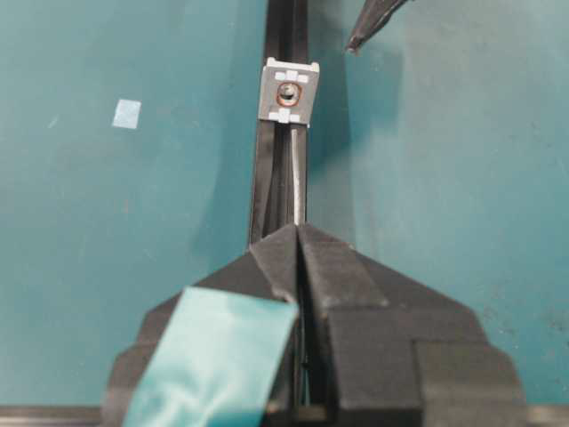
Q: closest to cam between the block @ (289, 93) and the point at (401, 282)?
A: point at (401, 282)
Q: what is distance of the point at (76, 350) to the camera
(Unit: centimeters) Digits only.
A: 20
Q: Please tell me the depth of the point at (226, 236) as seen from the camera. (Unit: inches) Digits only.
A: 9
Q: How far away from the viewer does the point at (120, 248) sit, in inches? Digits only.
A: 9
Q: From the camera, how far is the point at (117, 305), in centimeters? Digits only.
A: 21
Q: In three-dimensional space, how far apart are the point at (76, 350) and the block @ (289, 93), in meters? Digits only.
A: 0.12
